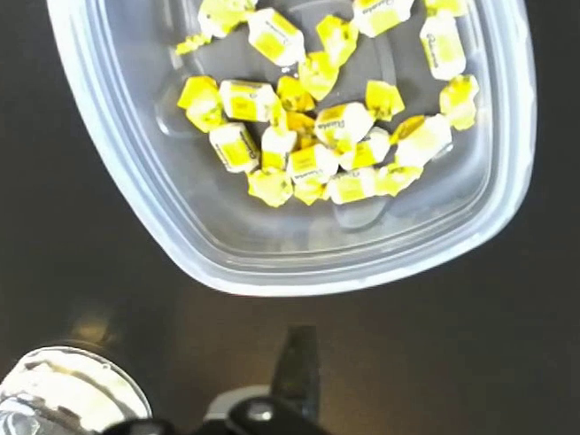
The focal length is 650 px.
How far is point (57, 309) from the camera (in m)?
0.391
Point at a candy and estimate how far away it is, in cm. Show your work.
Location: (233, 143)
Endpoints: (223, 125), (248, 171)
Apparent span = sqrt((248 - 223)^2 + (171 - 125)^2) = 52 px
Actual span ≈ 2.4 cm
Depth = focal length * actual span / apparent span = 650 * 2.4 / 52 = 30.0 cm
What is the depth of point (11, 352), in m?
0.414
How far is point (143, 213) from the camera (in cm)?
27.5
